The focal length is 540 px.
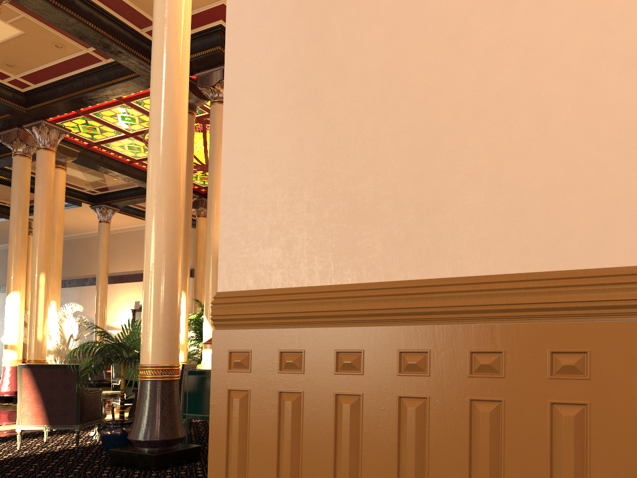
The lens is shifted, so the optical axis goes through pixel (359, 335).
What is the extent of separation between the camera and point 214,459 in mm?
2816

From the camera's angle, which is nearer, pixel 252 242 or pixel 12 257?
pixel 252 242

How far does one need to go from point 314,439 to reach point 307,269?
2.68ft

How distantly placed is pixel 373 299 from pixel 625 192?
3.56 ft

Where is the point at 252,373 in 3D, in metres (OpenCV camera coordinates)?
(-0.55, 0.19, 2.74)

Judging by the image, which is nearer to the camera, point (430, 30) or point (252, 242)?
point (430, 30)

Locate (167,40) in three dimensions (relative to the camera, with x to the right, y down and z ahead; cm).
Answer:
(-185, -277, 507)

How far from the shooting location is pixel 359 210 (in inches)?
99.4

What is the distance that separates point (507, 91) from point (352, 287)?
1.05 meters

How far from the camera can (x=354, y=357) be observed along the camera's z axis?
2478 millimetres

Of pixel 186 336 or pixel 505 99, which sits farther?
pixel 186 336

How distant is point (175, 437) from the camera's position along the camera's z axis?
4.96m

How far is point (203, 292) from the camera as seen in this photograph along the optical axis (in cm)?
1676

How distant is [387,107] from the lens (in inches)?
97.9

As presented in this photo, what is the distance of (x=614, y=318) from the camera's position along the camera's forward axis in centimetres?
202

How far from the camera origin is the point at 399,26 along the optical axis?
248cm

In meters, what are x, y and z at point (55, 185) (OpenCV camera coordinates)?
(-7.10, -3.47, 12.49)

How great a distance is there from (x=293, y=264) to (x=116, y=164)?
13.8 m

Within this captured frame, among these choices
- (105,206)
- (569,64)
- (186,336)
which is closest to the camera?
(569,64)

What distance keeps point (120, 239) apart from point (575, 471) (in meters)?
23.4

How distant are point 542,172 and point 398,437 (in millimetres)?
1245

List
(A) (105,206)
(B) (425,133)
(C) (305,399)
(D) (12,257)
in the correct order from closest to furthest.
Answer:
(B) (425,133) < (C) (305,399) < (D) (12,257) < (A) (105,206)

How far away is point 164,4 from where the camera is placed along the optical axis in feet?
16.7
